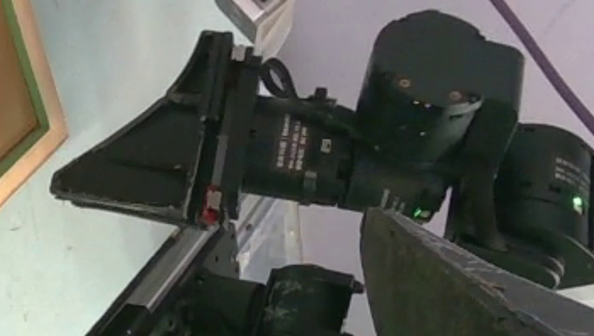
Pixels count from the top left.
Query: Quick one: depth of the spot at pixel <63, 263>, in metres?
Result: 0.48 m
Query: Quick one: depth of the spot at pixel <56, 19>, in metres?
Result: 0.44 m
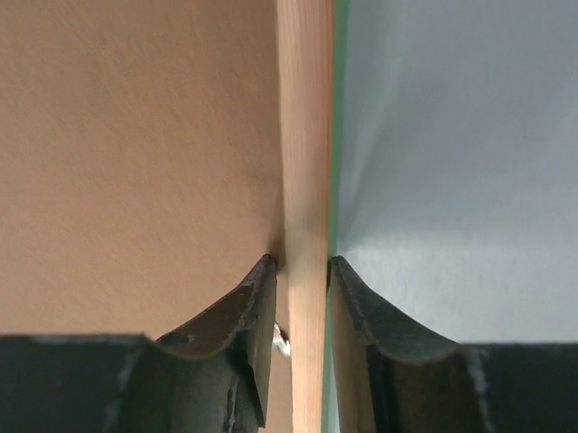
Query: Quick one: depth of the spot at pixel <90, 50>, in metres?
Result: 0.13 m
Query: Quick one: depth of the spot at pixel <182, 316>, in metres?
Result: 0.19 m
